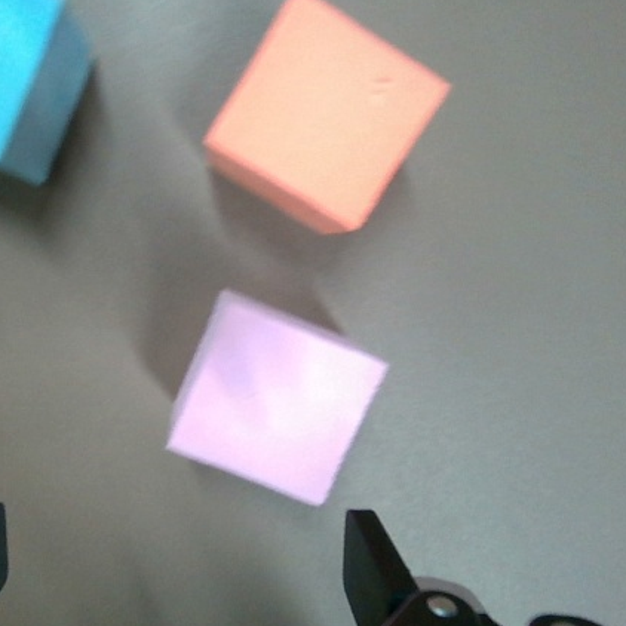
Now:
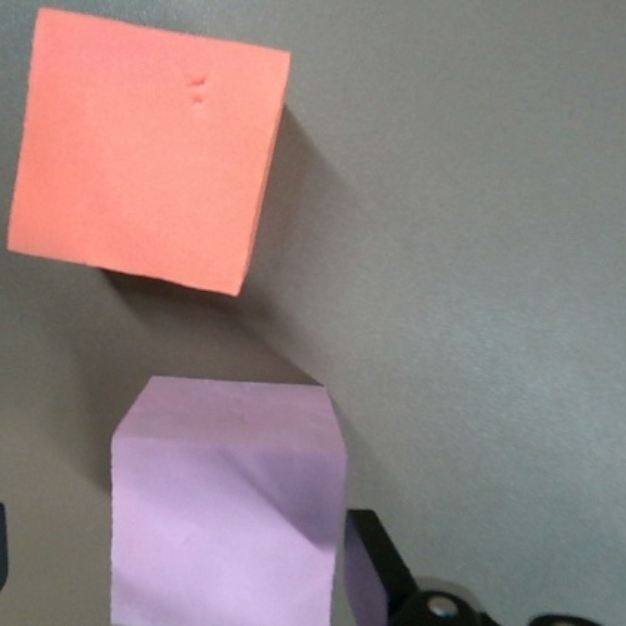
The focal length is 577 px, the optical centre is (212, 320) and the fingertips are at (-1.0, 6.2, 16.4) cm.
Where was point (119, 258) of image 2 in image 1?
[286, 173]
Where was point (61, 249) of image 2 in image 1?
[249, 152]
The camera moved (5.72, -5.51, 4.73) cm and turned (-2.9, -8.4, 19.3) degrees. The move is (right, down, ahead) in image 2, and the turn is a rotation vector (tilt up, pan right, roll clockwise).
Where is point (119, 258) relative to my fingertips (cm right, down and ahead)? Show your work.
In image 1: (286, 173)
Lens distortion: small
Without the rotation = (286, 173) rotated by (2.9, 8.4, -19.3) degrees = (314, 107)
Disparity in x = 314 - 119 = 195 px
Pixels from centre = 314 - 212 = 102 px
Depth = (focal length × move right - pixels from centre × move ahead) / disparity = (577 × 5.72 - 102 × 4.73) / 195 = (3300.44 - 482.46) / 195 = 2817.98 / 195 = 14.5 cm
Right of the camera = (x - centre x) × depth / focal length = (119 - 212) × 14.5 / 577 = -2.3 cm
Down from the camera = (y - centre y) × depth / focal length = (258 - 320) × 14.5 / 577 = -1.6 cm
From the fingertips = (right, down, depth) - fingertips = (-2.3, -1.6, 14.5) - (-1.0, 6.2, 16.4) = (-1.3, -7.8, -1.9) cm
Between the fingers? no
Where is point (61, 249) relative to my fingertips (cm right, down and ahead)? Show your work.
In image 1: (249, 152)
Lens distortion: small
Without the rotation = (249, 152) rotated by (2.9, 8.4, -19.3) degrees = (270, 101)
Disparity in x = 270 - 61 = 209 px
Pixels from centre = 270 - 212 = 58 px
Depth = (focal length × move right - pixels from centre × move ahead) / disparity = (577 × 5.72 - 58 × 4.73) / 209 = (3300.44 - 274.34) / 209 = 3026.1 / 209 = 14.5 cm
Right of the camera = (x - centre x) × depth / focal length = (61 - 212) × 14.5 / 577 = -3.8 cm
Down from the camera = (y - centre y) × depth / focal length = (249 - 320) × 14.5 / 577 = -1.8 cm
From the fingertips = (right, down, depth) - fingertips = (-3.8, -1.8, 14.5) - (-1.0, 6.2, 16.4) = (-2.8, -8.0, -1.9) cm
Between the fingers? no
